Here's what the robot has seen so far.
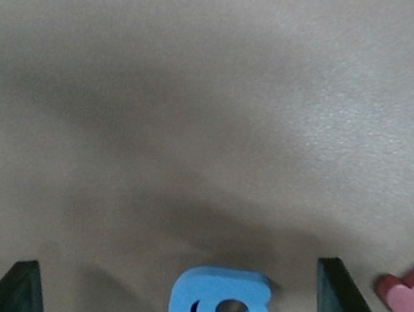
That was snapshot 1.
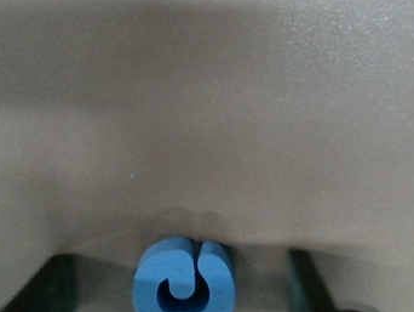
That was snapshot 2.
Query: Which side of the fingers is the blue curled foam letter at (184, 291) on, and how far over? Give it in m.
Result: Maybe 0.003 m to the right.
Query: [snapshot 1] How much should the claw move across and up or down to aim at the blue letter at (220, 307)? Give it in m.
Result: It needs 0.014 m to the right and 0.012 m down.
